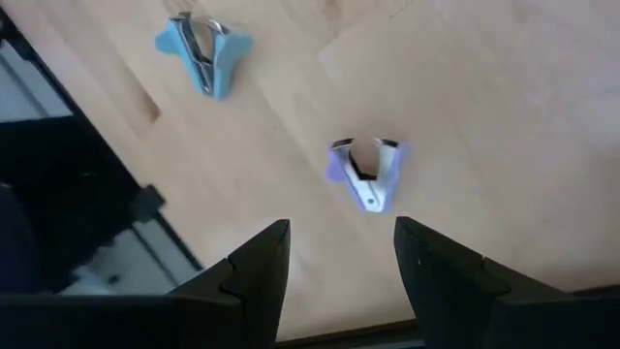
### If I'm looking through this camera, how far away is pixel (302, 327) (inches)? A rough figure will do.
around 12 in

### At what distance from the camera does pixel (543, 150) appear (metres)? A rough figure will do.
around 0.16 m

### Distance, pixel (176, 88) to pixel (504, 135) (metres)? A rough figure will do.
around 0.23 m

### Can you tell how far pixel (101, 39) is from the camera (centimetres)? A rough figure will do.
around 26 cm

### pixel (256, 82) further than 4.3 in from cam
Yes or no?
yes

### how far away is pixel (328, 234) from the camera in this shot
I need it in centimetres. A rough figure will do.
around 24 cm

